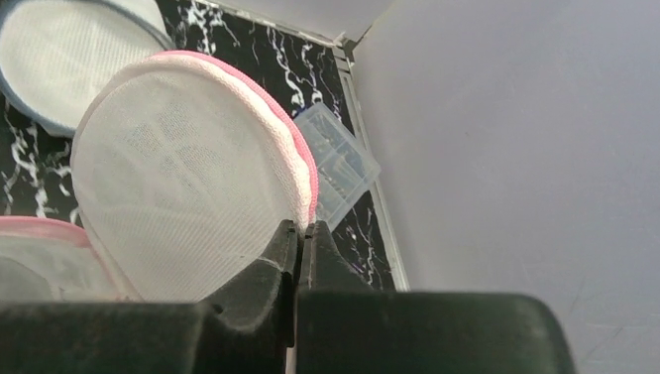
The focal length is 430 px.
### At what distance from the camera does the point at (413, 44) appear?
The depth is 27.0in.

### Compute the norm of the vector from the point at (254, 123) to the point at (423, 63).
roughly 22.4in

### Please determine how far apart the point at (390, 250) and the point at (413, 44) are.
Estimated: 13.0in.

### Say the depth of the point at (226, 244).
6.9in or so.

